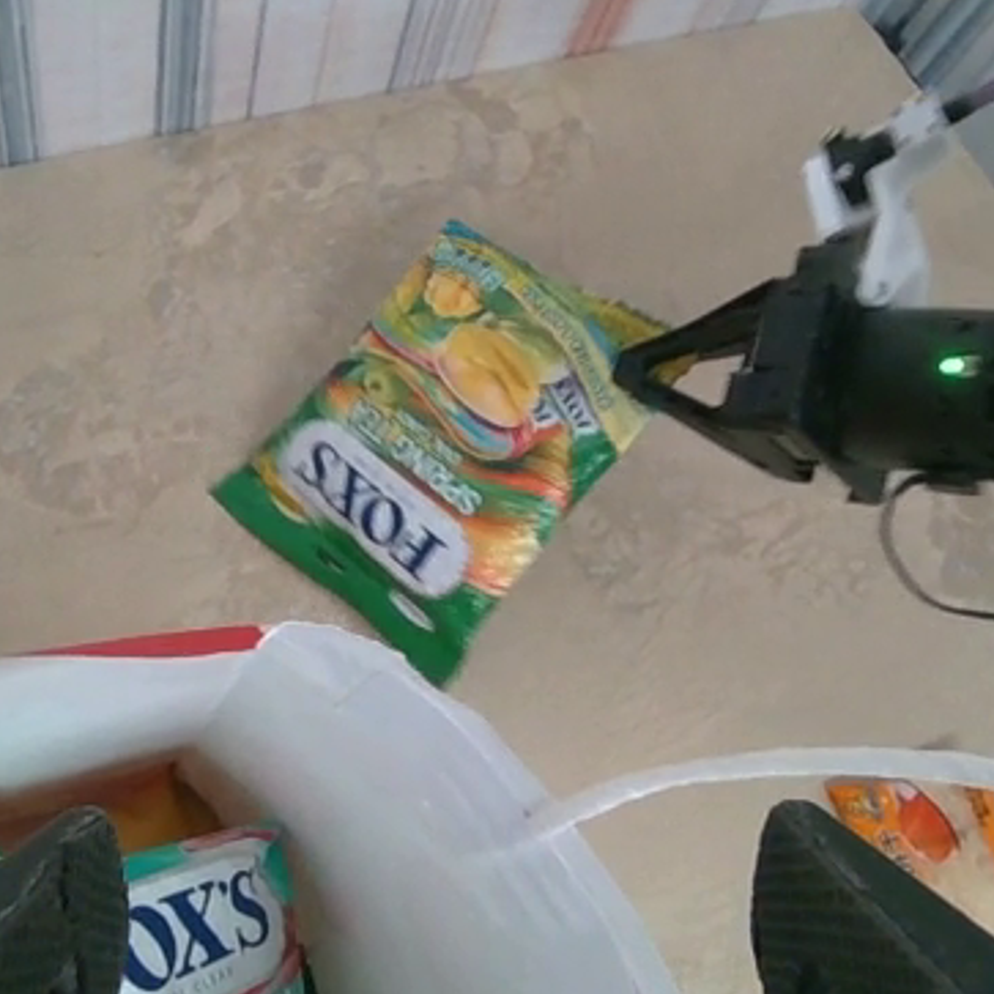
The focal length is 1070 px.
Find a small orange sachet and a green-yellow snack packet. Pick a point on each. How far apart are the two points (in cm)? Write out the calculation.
Small orange sachet: at (932, 831), depth ≈ 47.9 cm
Green-yellow snack packet: at (447, 428), depth ≈ 44.7 cm
Gap in the image plane ≈ 28.4 cm
Depth gap = 47.9 - 44.7 = 3.2 cm
Distance = sqrt(gap in the image plane^2 + depth gap^2) = sqrt(28.4^2 + 3.2^2) = 28.6 cm
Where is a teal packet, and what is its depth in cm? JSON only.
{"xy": [206, 989], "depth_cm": 26.4}
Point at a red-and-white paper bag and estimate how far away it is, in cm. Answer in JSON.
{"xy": [381, 740], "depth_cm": 22.2}
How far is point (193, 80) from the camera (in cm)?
53.1
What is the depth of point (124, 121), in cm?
53.4
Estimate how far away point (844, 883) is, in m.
0.08
